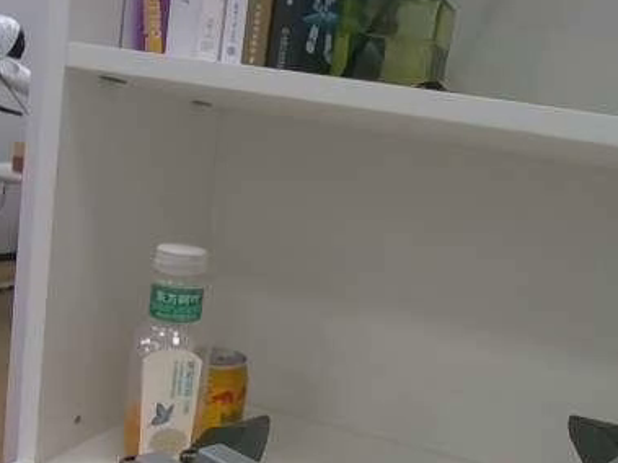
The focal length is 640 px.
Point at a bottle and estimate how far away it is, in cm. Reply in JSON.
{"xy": [165, 379], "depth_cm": 49.7}
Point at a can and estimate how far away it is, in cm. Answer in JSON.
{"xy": [227, 365], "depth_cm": 59.4}
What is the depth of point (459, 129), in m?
0.460
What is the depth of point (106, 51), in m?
0.469
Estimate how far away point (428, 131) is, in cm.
52.0
